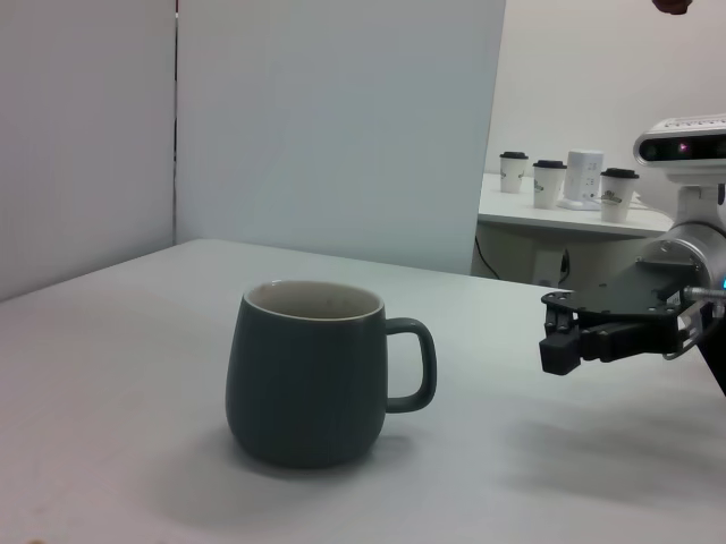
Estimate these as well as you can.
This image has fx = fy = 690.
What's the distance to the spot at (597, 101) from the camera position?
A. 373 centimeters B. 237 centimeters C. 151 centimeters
B. 237 centimeters
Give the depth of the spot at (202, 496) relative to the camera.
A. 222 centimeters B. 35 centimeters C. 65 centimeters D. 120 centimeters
B. 35 centimeters
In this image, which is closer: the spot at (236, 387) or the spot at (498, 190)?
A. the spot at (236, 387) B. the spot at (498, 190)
A. the spot at (236, 387)
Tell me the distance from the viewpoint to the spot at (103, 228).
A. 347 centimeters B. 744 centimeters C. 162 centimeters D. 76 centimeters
D. 76 centimeters
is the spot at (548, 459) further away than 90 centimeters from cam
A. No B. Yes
A. No
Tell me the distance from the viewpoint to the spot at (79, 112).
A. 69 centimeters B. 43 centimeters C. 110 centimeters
A. 69 centimeters
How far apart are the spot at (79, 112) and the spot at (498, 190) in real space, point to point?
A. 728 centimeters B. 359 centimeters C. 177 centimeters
C. 177 centimeters
